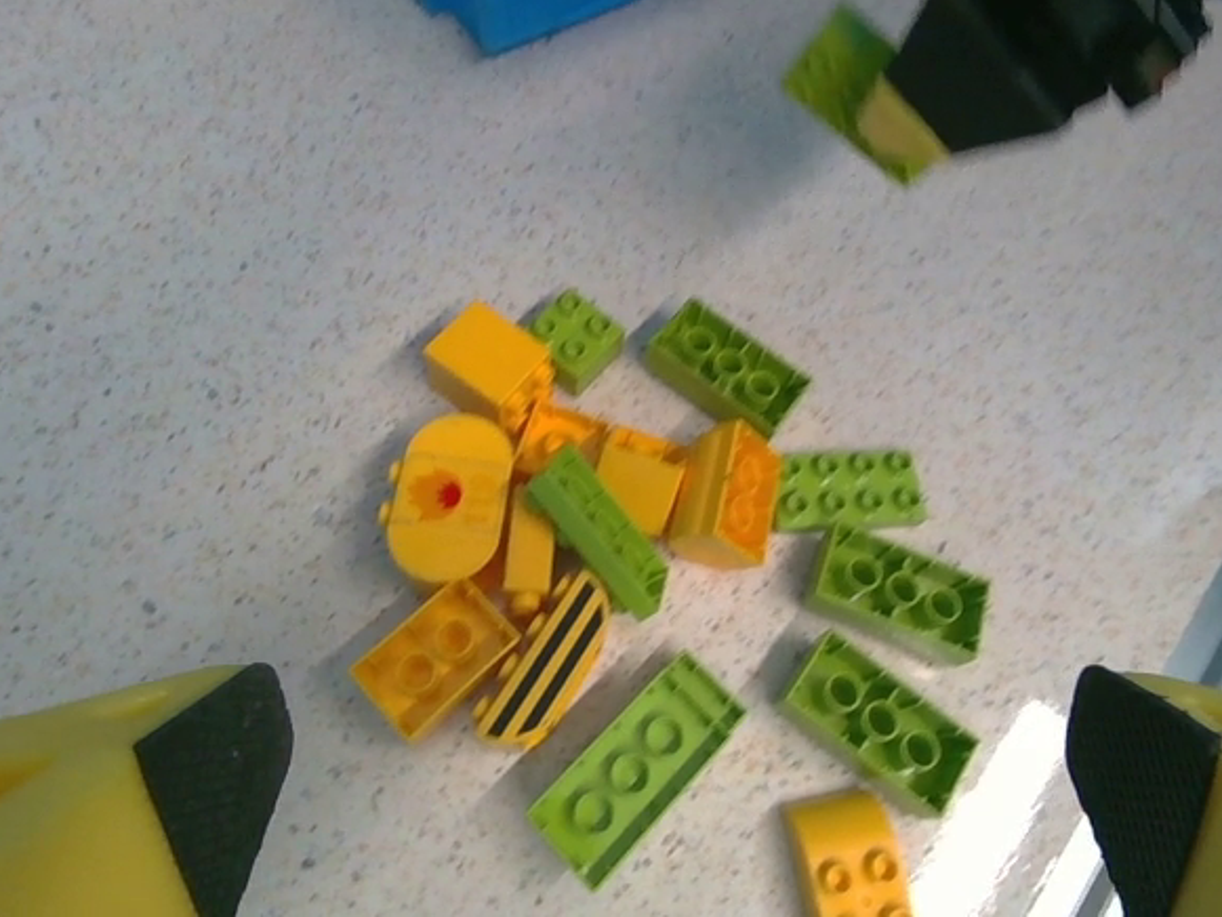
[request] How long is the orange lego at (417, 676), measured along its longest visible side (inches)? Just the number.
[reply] 1.9
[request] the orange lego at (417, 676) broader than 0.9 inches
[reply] Yes.
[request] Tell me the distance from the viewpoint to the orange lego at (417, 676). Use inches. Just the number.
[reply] 10.6
